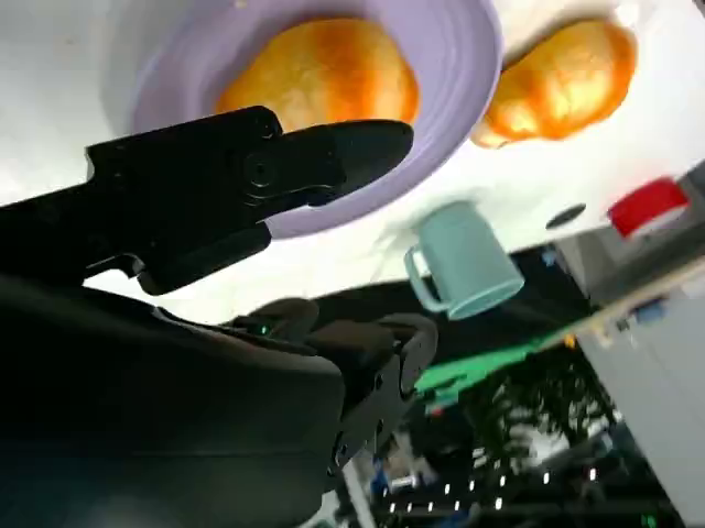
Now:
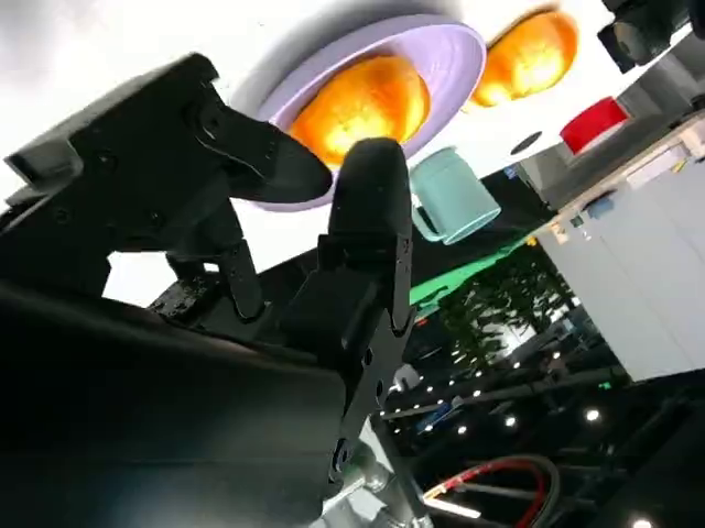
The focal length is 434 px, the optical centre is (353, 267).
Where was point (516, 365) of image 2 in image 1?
[545, 479]
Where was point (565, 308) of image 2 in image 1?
[605, 422]
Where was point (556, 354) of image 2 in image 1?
[592, 473]
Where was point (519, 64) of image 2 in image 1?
[553, 79]
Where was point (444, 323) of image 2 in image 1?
[467, 418]
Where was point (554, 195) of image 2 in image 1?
[598, 292]
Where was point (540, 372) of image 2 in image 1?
[572, 491]
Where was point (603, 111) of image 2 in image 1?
[660, 192]
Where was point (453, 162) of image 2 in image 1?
[470, 219]
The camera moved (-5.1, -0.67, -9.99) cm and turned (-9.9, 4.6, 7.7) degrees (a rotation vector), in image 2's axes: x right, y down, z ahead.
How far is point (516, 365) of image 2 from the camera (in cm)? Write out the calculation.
Match in image 1: (545, 479)
Lens distortion: small
Corrected for the turn = (545, 479) rotated by (9.9, -4.6, -7.7) degrees = (514, 365)
Disparity in x = 514 − 516 = -2 px, too small to triangulate
Estimated depth ≈ 468.6 cm
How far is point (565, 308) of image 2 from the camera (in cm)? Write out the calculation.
Match in image 1: (605, 422)
Lens distortion: small
Corrected for the turn = (605, 422) rotated by (9.9, -4.6, -7.7) degrees = (564, 308)
Disparity in x = 564 − 565 = -1 px, too small to triangulate
Estimated depth ≈ 427.5 cm
